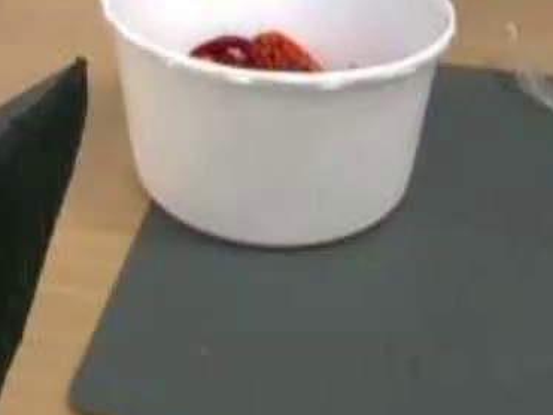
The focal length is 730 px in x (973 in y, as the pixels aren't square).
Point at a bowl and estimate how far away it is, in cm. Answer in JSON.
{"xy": [280, 91], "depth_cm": 38.1}
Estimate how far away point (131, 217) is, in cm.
45.6
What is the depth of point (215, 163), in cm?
41.0
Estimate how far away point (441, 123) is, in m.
0.571
